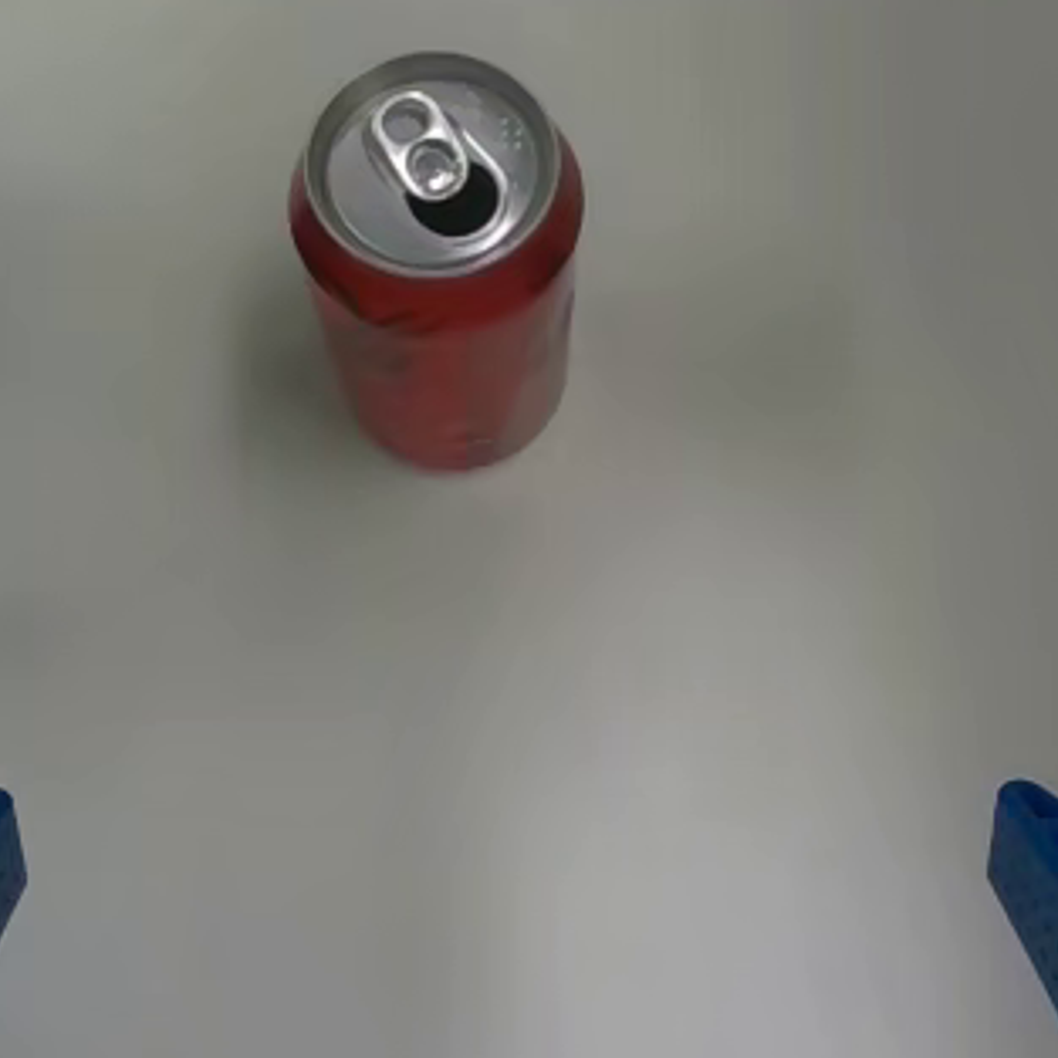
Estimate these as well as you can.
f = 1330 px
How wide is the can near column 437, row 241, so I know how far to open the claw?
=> My estimate is 5.9 cm.
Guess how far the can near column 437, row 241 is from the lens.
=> The camera is 28.1 cm from the can near column 437, row 241.
